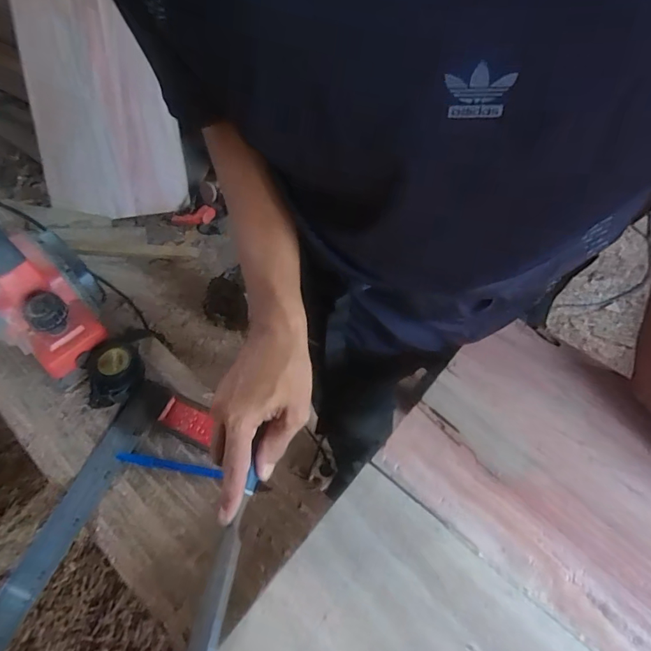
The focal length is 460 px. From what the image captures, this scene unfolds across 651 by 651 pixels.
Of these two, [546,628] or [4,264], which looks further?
[4,264]

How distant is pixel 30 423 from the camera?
513 mm

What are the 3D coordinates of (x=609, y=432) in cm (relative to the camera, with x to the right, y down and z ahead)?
(26.5, 9.8, 46.3)

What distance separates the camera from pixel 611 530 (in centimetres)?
42.3

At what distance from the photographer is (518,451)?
0.45 metres

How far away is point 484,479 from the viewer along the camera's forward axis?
0.44 m

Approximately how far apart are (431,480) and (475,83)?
342 mm

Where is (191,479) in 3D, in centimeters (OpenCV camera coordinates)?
(-14.1, 15.8, 48.3)

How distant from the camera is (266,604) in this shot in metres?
0.38

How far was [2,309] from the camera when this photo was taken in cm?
49.2

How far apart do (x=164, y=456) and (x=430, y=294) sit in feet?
1.07

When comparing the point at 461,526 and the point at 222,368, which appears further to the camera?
the point at 222,368

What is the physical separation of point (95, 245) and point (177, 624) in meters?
1.61

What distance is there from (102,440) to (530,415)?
0.45 m

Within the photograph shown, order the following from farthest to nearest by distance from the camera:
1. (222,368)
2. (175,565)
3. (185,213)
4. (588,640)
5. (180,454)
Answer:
(185,213) > (222,368) > (180,454) > (175,565) > (588,640)

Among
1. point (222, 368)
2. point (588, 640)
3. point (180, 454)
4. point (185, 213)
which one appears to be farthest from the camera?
point (185, 213)

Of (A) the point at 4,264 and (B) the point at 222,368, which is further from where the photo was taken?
(B) the point at 222,368

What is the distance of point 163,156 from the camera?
1856mm

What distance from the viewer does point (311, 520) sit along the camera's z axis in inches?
18.49

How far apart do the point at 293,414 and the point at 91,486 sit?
0.814 feet

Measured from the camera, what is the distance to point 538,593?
0.40 meters

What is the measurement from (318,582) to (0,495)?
25.07 inches

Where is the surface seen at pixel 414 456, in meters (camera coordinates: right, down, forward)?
(0.080, 0.120, 0.447)
